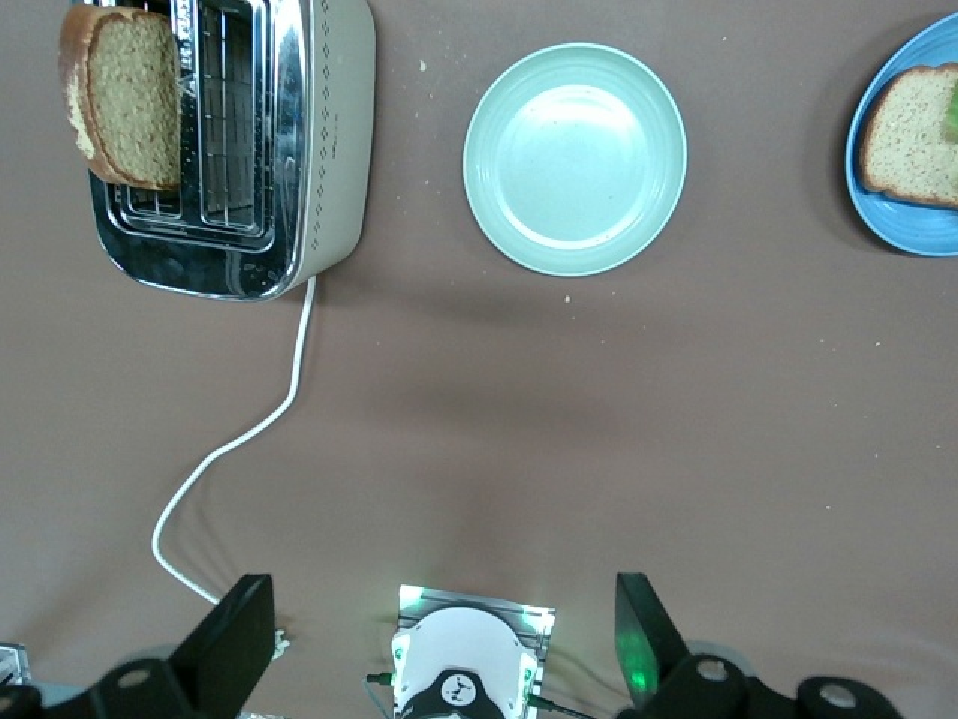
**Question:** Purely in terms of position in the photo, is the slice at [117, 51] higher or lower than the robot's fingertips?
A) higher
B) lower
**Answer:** A

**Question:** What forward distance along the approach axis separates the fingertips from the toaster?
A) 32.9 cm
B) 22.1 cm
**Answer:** B

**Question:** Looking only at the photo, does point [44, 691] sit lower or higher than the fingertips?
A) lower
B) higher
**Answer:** A

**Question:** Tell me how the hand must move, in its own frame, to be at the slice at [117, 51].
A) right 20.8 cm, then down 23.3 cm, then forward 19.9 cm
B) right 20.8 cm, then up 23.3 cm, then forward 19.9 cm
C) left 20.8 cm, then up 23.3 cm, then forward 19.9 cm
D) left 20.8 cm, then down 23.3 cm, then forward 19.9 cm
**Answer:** C

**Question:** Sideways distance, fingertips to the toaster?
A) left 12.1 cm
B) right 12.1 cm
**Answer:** A

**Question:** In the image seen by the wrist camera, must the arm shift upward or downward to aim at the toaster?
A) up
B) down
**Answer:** A

